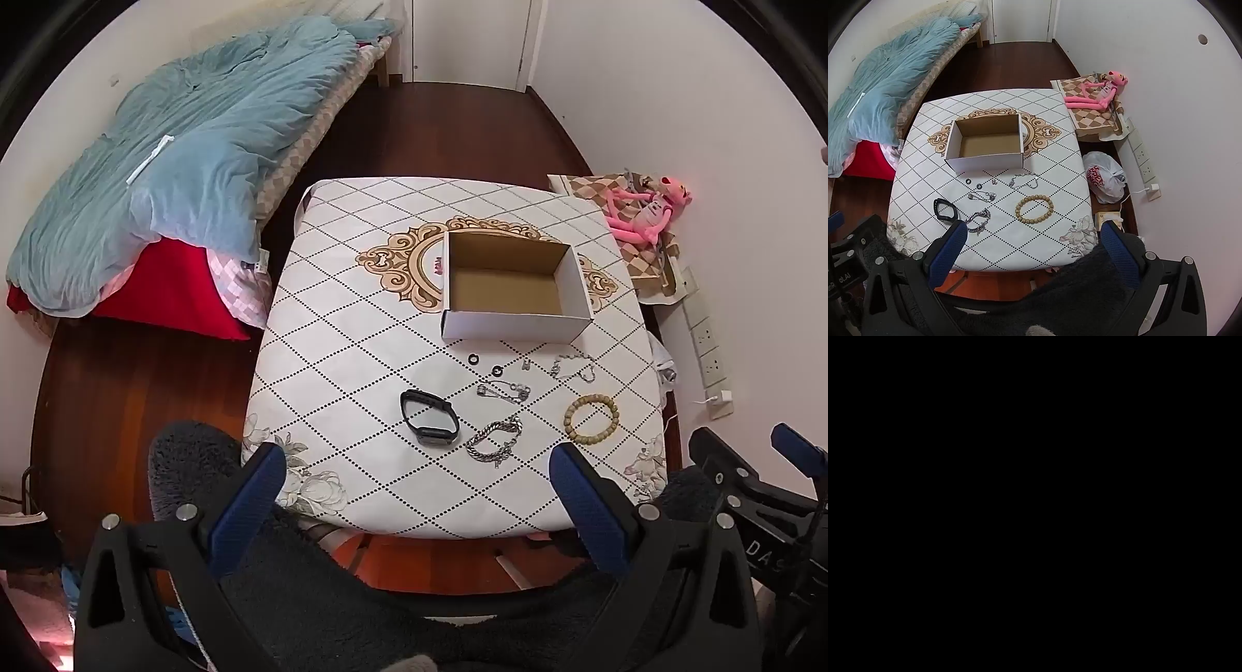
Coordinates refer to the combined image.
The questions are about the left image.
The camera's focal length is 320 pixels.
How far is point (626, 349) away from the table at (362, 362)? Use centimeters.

Estimated: 37.4 cm.

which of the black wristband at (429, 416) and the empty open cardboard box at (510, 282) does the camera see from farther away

It would be the empty open cardboard box.

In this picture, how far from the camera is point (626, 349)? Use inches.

Estimated at 15.6 in.

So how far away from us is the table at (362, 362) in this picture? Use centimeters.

It's roughly 38.4 cm from the lens.

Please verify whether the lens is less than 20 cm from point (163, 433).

no

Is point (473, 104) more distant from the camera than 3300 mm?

no

